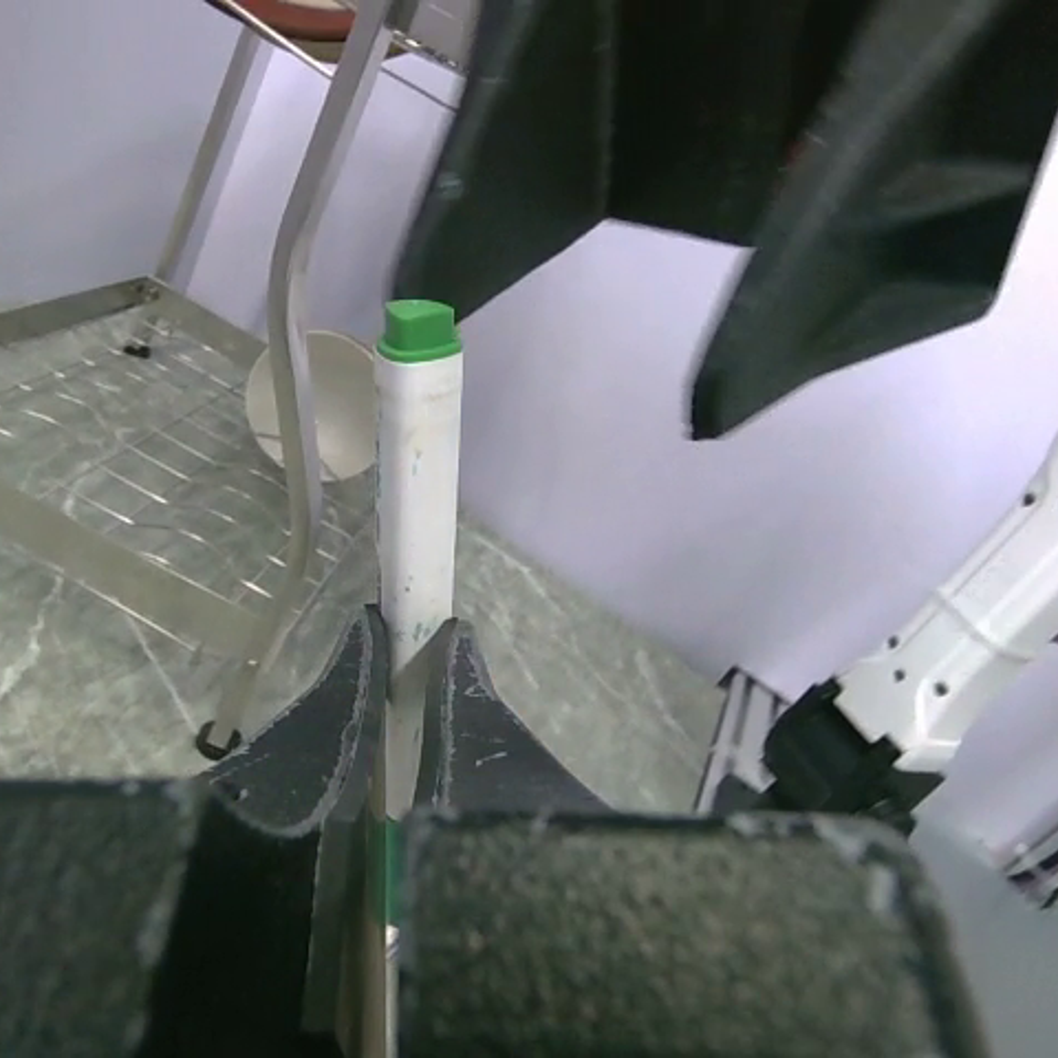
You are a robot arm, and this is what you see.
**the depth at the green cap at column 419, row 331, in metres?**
0.119 meters.

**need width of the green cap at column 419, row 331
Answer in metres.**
0.010 meters.

